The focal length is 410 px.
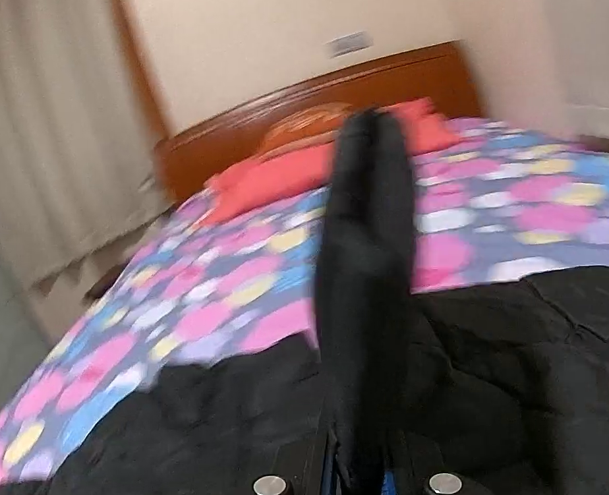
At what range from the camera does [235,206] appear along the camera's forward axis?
1368 millimetres

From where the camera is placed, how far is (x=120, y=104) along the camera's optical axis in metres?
1.661

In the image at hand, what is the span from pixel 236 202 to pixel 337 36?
0.878 m

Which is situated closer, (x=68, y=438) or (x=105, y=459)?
(x=105, y=459)

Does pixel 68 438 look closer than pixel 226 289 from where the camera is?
Yes

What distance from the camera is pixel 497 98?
4.419 ft

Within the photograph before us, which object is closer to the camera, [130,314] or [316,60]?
[130,314]

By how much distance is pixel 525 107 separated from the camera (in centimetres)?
111.0

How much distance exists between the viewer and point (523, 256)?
440mm

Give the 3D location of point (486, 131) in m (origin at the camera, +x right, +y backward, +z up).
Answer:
(0.590, -1.225, 0.408)

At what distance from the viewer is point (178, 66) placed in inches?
66.76

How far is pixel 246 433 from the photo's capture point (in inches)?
12.42

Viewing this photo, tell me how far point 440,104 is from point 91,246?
69.62 inches

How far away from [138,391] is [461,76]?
5.442 ft

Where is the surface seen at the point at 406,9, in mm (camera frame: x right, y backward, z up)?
(400, -1524, 1068)

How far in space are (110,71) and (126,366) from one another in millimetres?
1575

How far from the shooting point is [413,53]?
1.542 meters

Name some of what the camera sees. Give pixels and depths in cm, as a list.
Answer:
- wooden headboard (353, 82): 160.6 cm
